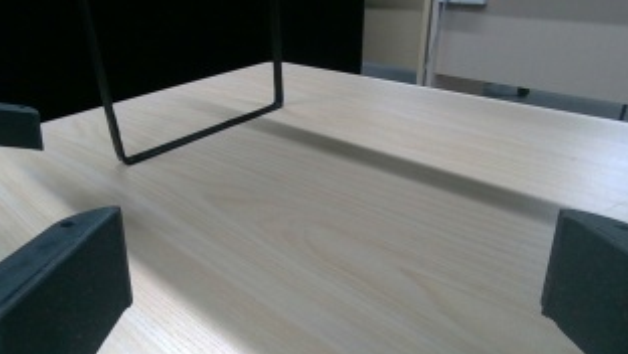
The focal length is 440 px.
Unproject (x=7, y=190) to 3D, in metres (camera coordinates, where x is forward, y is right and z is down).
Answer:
(0.328, -0.238, 0.010)

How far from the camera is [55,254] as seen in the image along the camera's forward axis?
0.069 meters

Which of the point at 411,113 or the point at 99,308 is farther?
the point at 411,113

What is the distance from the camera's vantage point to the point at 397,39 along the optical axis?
179.6 centimetres

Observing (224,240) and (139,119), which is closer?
(224,240)

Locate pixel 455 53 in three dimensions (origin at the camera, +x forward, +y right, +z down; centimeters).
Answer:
(168.1, 53.1, -46.4)

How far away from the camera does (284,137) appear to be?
0.421 meters

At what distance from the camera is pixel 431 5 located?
1.642 metres

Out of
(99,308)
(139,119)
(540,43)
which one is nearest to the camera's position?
(99,308)

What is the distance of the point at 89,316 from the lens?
0.077 meters

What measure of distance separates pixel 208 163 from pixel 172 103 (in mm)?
182

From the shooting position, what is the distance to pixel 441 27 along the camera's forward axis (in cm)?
167.7

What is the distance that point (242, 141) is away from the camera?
0.415 m

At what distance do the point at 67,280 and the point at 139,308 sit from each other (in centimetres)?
16.4

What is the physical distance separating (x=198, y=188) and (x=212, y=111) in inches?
6.93

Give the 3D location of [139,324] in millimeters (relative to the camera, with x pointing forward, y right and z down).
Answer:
(209, -86, 73)

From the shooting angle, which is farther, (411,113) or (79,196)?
(411,113)

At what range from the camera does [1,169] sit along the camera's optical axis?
1.172 ft

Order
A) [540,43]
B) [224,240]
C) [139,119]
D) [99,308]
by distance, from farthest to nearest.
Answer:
[540,43]
[139,119]
[224,240]
[99,308]

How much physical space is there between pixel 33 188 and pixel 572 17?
1.565 metres

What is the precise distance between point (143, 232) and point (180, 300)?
2.97 inches

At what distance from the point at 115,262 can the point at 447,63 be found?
1.783m

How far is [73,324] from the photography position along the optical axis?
7.2 cm
